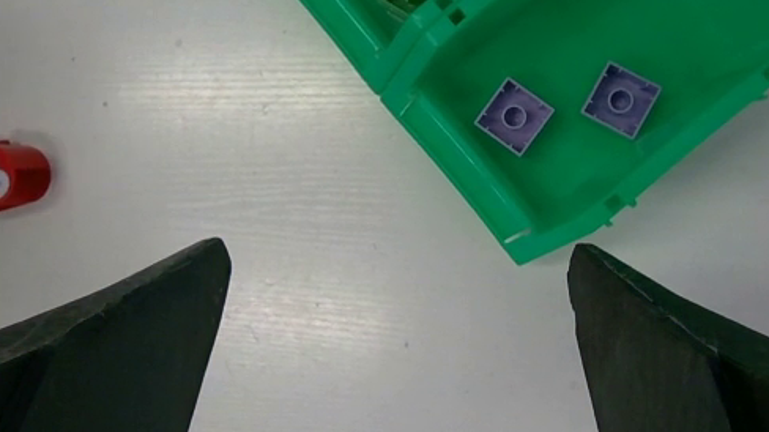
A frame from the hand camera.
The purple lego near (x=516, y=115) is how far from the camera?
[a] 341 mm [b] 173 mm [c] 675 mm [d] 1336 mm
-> a
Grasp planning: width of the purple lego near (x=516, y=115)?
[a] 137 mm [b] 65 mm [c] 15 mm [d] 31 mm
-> d
